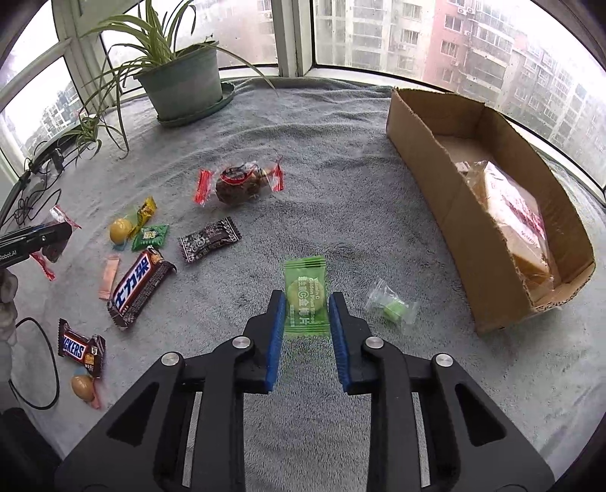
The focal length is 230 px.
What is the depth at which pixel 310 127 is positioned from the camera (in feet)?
0.843

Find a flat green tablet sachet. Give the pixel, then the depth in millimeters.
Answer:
[306,299], 120 millimeters

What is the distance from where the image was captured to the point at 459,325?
0.442 feet

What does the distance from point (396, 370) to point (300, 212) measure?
0.497ft

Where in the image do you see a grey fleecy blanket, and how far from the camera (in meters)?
(326, 159), 0.228 meters

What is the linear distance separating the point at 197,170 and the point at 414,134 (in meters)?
0.229

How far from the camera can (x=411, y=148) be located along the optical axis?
0.647 feet

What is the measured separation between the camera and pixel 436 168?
162 millimetres

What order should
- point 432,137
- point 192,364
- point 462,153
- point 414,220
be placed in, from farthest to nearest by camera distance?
point 462,153, point 414,220, point 432,137, point 192,364

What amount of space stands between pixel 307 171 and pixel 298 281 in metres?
0.132

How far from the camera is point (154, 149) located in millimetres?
278

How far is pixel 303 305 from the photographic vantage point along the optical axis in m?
0.118

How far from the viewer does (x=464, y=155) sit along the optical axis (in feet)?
0.751

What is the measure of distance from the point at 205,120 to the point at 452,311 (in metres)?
0.387

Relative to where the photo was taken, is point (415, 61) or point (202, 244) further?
point (415, 61)

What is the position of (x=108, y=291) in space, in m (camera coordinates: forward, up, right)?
(0.160, -0.050, -0.187)

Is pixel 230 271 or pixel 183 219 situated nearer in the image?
pixel 230 271

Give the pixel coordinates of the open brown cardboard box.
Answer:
(435, 178)

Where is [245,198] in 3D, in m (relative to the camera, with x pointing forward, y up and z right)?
(0.199, 0.036, -0.051)

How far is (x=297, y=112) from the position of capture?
0.957ft
